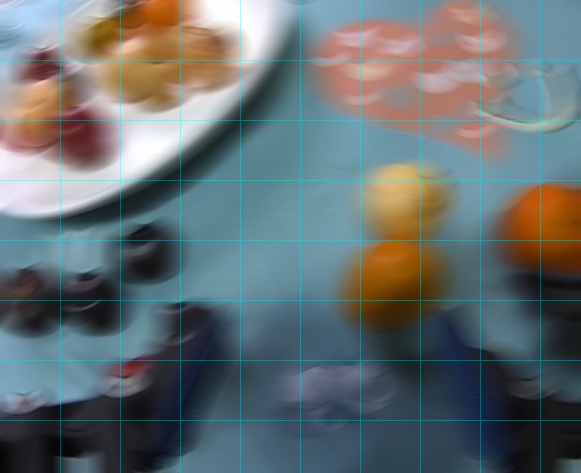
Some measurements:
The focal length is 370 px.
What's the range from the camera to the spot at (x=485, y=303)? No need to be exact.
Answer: about 158 mm
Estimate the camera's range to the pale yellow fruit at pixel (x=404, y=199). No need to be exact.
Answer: about 150 mm
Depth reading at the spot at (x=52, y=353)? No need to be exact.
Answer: about 178 mm
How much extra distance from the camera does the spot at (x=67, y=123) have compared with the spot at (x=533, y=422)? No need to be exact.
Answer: about 123 mm
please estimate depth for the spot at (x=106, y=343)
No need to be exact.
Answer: about 178 mm
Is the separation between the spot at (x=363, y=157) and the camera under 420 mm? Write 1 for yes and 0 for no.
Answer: 1
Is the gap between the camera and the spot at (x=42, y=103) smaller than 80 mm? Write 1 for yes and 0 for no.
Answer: 0
